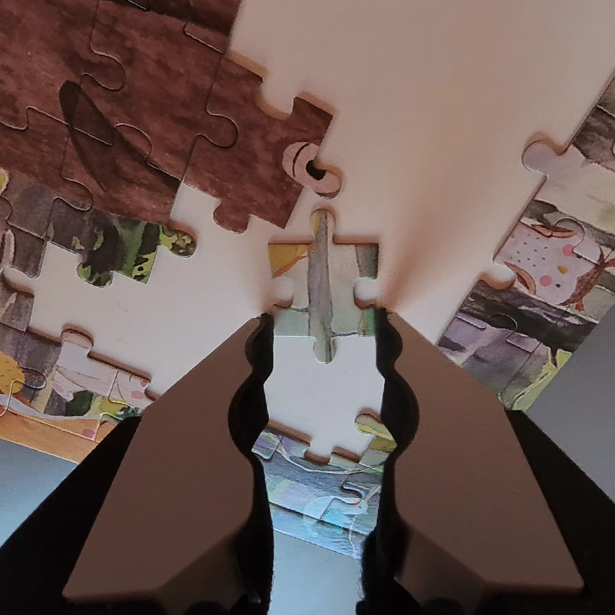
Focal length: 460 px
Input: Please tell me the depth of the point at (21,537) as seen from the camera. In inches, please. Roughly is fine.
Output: That's 3 in.
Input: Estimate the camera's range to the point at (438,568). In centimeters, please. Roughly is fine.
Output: That's 6 cm.
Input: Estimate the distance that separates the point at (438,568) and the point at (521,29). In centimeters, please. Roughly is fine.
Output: Looks like 13 cm.
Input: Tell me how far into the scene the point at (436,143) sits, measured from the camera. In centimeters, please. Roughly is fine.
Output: About 13 cm from the camera.
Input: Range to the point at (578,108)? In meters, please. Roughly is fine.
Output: About 0.13 m.
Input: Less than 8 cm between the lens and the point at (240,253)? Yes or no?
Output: No.
